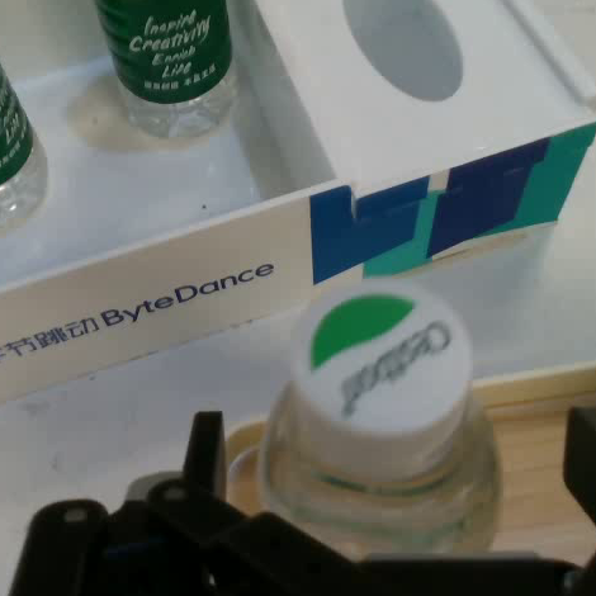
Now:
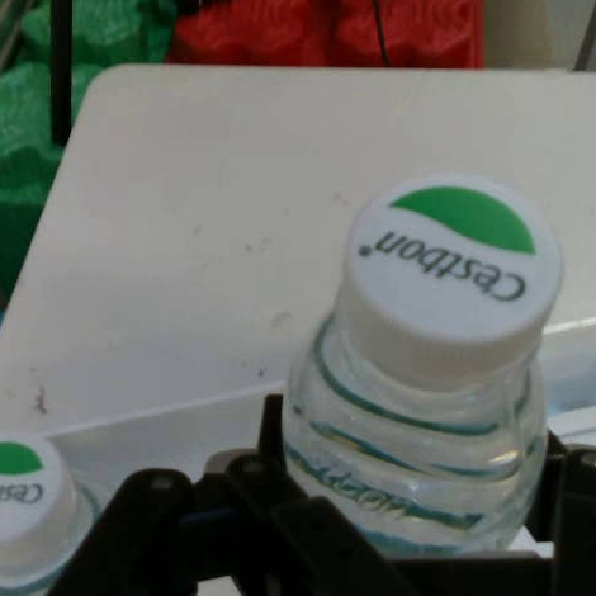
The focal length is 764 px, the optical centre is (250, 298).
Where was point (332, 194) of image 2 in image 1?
out of view
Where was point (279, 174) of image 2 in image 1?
out of view
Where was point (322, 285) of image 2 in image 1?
out of view
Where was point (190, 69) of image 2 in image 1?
out of view
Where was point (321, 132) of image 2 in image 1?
out of view
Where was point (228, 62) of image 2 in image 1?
out of view
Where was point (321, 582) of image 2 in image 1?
on the gripper
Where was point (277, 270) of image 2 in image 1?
out of view
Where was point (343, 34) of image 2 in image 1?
out of view
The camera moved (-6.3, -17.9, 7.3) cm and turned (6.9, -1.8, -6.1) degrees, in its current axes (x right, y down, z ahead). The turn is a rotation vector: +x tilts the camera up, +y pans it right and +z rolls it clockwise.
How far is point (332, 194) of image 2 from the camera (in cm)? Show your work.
In image 1: out of view, so can't triangulate
Depth by eye ≈ 51.0 cm
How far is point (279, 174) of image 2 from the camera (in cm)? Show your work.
In image 1: out of view, so can't triangulate
Depth by eye ≈ 52.5 cm
